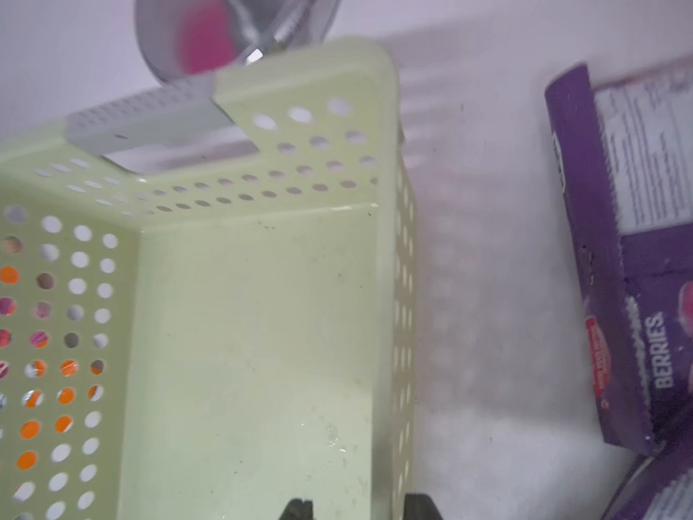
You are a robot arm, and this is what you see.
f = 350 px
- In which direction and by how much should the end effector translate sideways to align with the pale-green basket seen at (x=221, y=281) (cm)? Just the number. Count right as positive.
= -6.7
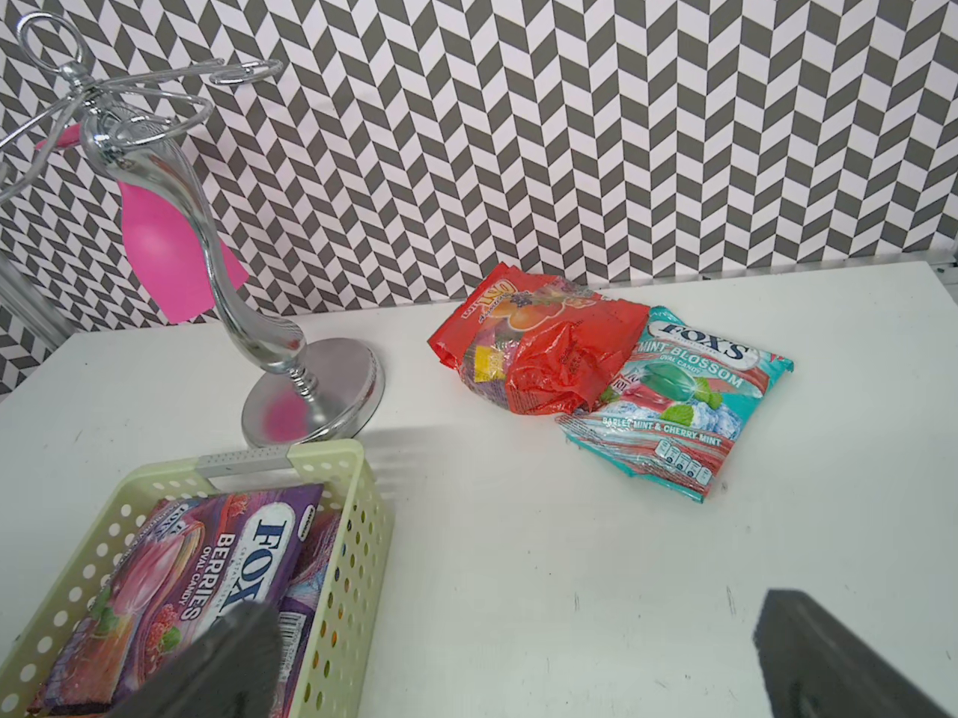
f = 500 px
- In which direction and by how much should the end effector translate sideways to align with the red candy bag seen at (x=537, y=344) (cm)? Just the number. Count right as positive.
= 4.5
